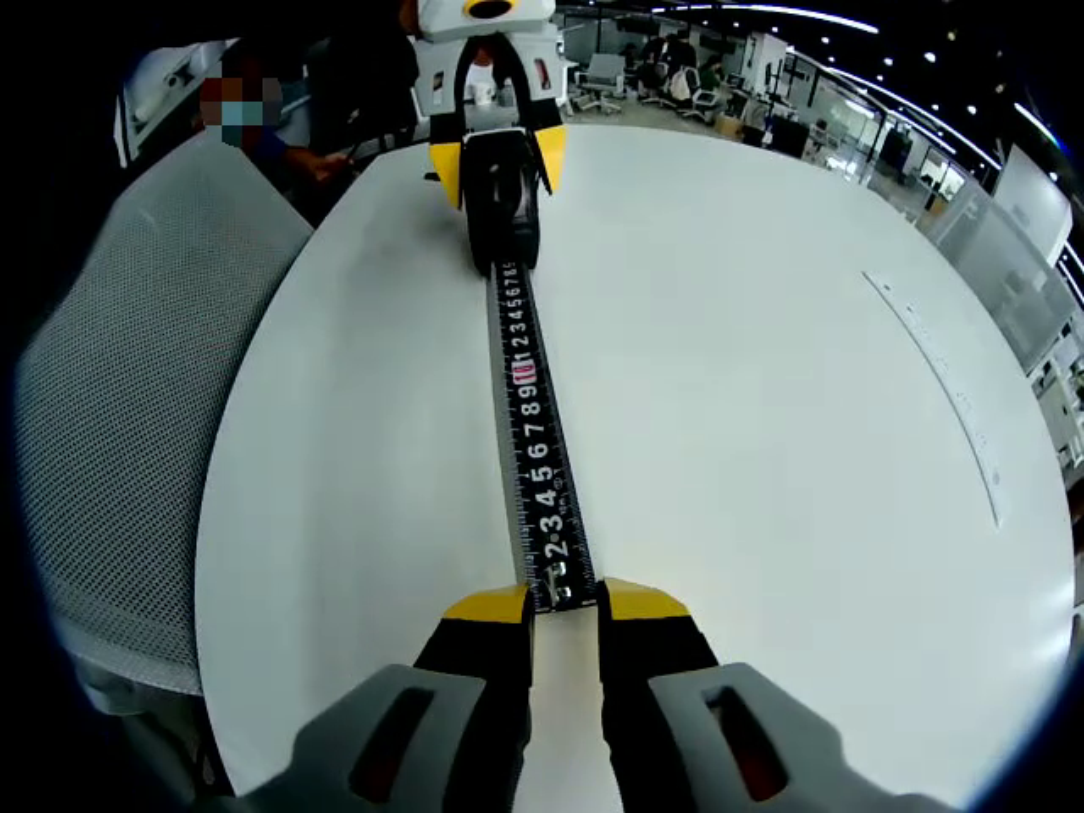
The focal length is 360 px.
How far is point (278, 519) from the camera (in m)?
0.135
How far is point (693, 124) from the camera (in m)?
3.100
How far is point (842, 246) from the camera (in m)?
0.284
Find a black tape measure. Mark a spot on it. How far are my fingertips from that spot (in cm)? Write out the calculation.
Where the fingertips would meet: pixel (566, 580), depth ≈ 12.5 cm
Black tape measure: pixel (547, 520), depth ≈ 12.8 cm
Forward = object depth - fingertip depth = 12.8 - 12.5 = 0.3 cm
Right of the fingertips ≈ -0.7 cm
Down from the fingertips ≈ -2.3 cm
Straight-line distance = √(forward² + right² + down²) = √(0.3² + (-0.7)² + (-2.3)²) = 2.4 cm
